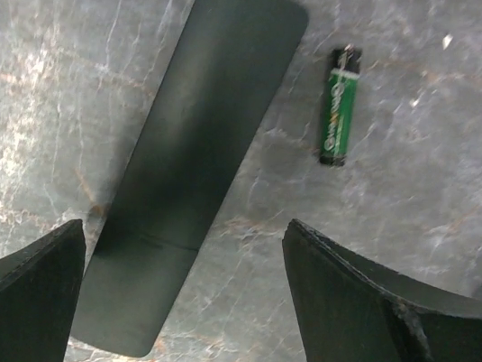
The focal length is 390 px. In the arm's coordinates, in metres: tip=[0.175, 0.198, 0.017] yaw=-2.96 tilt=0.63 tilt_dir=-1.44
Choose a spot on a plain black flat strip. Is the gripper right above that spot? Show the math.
Plain black flat strip: at (195, 155)
Going straight down, the gripper lands at: (184, 227)
Error right in the image ≈ 0.004 m
Error up in the image ≈ 0.028 m
Image right, in the arm's axes = (cos(yaw), sin(yaw)) = (cos(-2.96), sin(-2.96)) = (-0.984, -0.181)
Image up, in the arm's axes = (-sin(yaw), cos(yaw)) = (0.181, -0.984)
Move = error right · image right + error up · image up = 0.004 · (-0.984, -0.181) + 0.028 · (0.181, -0.984) = (0.001, -0.028) m
Goal = tip + move = (0.175, 0.198) + (0.001, -0.028) = (0.176, 0.170) m
Distance to move = √(0.001² + (-0.028)²) = 0.028 m
Lined up (within 0.02 m)? 0.028 ≥ 0.02, so no
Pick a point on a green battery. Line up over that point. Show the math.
Green battery: at (337, 105)
Going straight down, the gripper lands at: (184, 227)
Error right in the image ≈ 0.056 m
Error up in the image ≈ 0.046 m
Image right, in the arm's axes = (cos(yaw), sin(yaw)) = (cos(-2.96), sin(-2.96)) = (-0.984, -0.181)
Image up, in the arm's axes = (-sin(yaw), cos(yaw)) = (0.181, -0.984)
Move = error right · image right + error up · image up = 0.056 · (-0.984, -0.181) + 0.046 · (0.181, -0.984) = (-0.047, -0.055) m
Goal = tip + move = (0.175, 0.198) + (-0.047, -0.055) = (0.128, 0.143) m
Distance to move = √((-0.047)² + (-0.055)²) = 0.072 m
Lined up already (within 0.02 m)? 0.072 ≥ 0.02, so no
